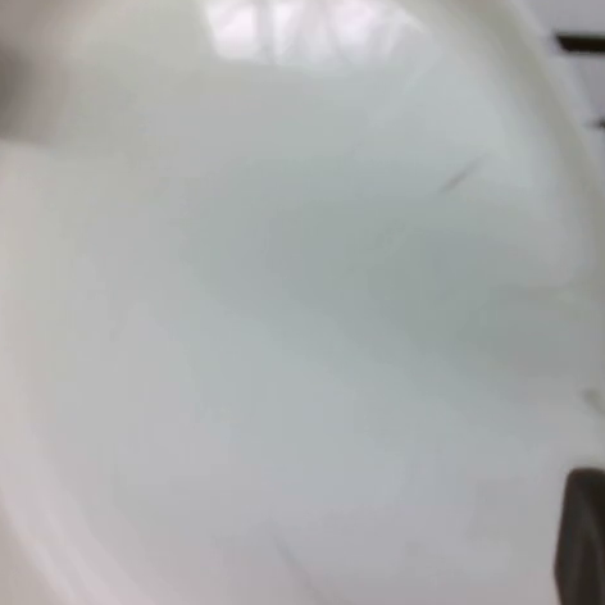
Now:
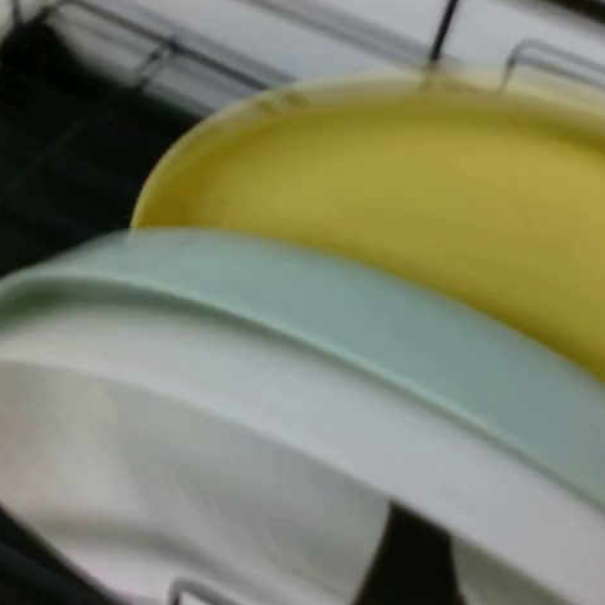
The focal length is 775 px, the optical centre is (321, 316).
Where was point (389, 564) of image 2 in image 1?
on the gripper
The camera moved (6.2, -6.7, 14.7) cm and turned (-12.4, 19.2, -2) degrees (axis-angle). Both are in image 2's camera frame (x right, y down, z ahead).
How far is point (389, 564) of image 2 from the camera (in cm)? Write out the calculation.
In image 1: it moves with the camera, so can't triangulate
Depth by eye ≈ 8.8 cm
